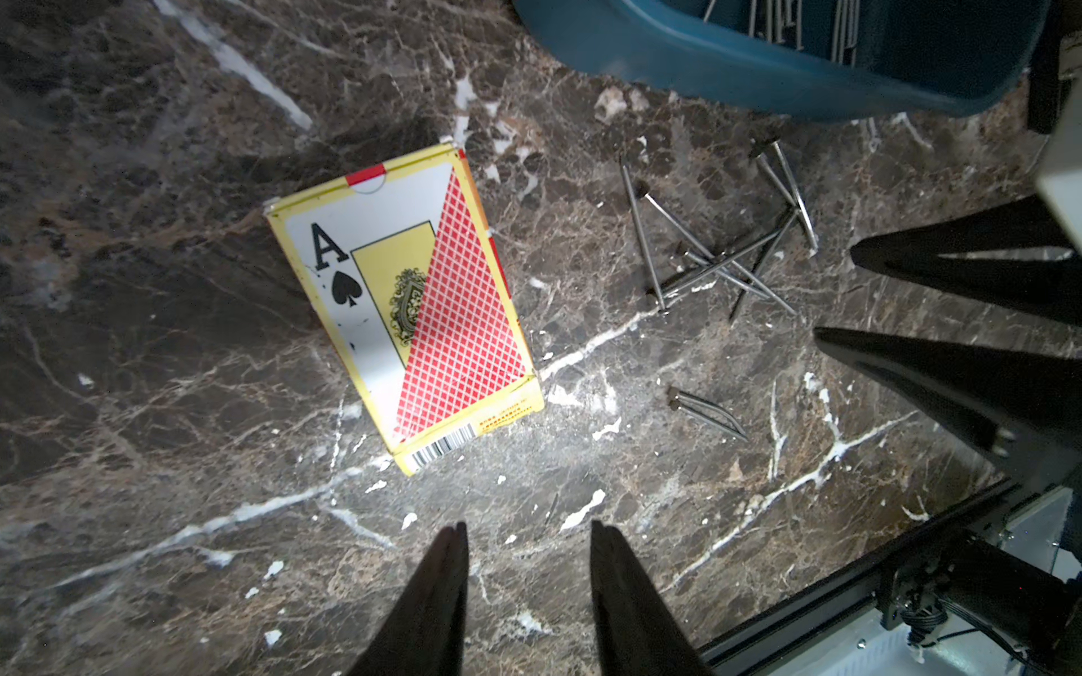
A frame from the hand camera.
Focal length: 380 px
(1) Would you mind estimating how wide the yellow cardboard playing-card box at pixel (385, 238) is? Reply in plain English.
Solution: The breadth of the yellow cardboard playing-card box at pixel (385, 238) is about 2.5 inches.
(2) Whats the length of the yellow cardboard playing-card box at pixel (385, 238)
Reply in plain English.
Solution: The object referred to as the yellow cardboard playing-card box at pixel (385, 238) is roughly 4.0 inches long.
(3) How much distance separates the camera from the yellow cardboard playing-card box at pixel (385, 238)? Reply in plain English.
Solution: Seen from the camera, the yellow cardboard playing-card box at pixel (385, 238) lies at a depth of 5.1 inches.
